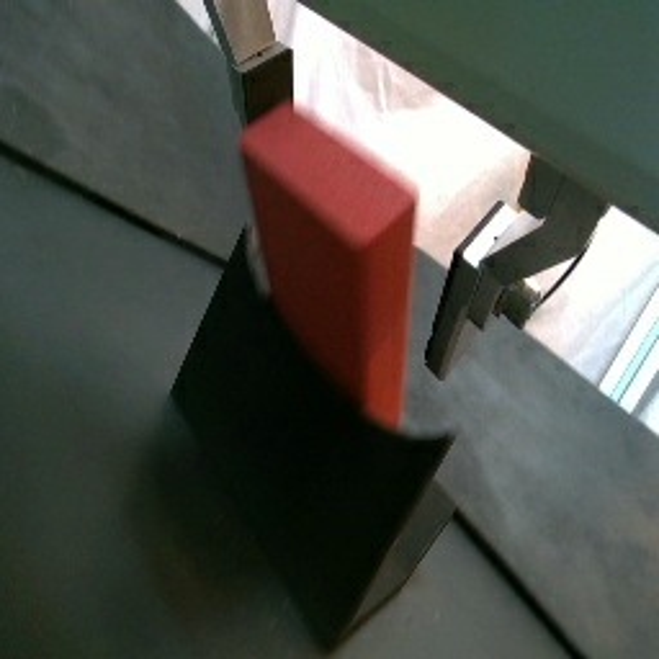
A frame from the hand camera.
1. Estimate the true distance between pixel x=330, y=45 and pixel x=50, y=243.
Approximately 716 mm.
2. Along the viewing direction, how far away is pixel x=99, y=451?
About 145 mm.
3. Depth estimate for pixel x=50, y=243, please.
Roughly 239 mm.
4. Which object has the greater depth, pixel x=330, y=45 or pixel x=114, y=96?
The farther one is pixel x=330, y=45.
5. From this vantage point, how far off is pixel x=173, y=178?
It's 413 mm away.
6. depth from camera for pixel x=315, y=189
131 mm from the camera.
